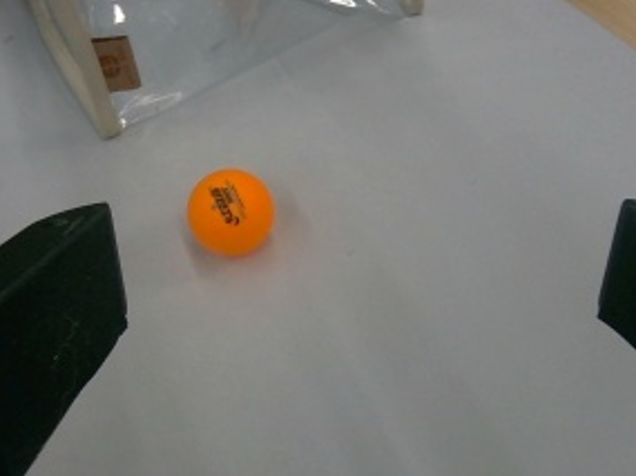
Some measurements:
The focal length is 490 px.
(1) Is the orange ball more than 20 millimeters in width? Yes or no?
Solution: yes
(2) right or left: where does the small brown tag have to go to get to the orange ball?
Solution: right
(3) vertically in the picture, does the small brown tag go down or up to reach the orange ball?
Solution: down
(4) Which way does the bag near (155, 25) have to go in the picture to reach the orange ball? Up or down?
Solution: down
(5) Tell me which way the bag near (155, 25) should move sideways to be centred in the frame.
Solution: right
